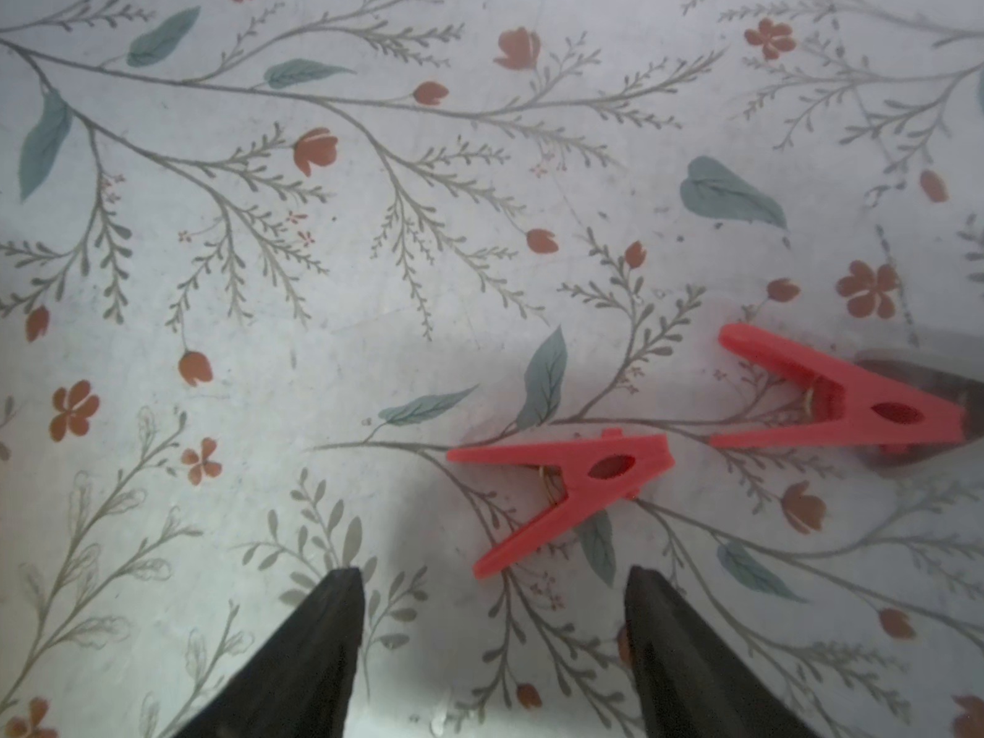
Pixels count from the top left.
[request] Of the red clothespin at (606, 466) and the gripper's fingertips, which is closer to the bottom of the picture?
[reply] the gripper's fingertips
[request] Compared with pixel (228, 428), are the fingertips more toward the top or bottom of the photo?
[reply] bottom
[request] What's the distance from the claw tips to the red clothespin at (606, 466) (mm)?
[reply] 40 millimetres
